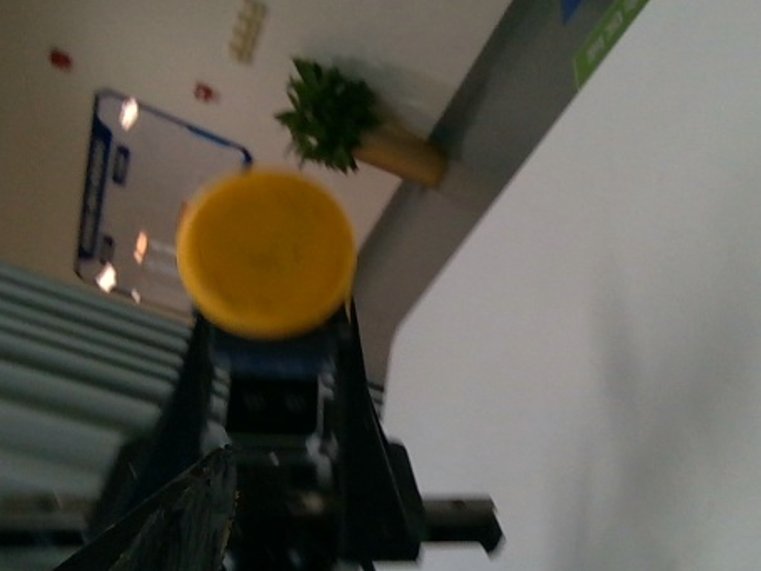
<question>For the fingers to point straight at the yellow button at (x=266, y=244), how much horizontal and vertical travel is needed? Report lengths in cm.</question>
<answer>4.4 to the left, then 1.6 up</answer>
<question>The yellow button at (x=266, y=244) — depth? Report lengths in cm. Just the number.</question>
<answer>13.3</answer>
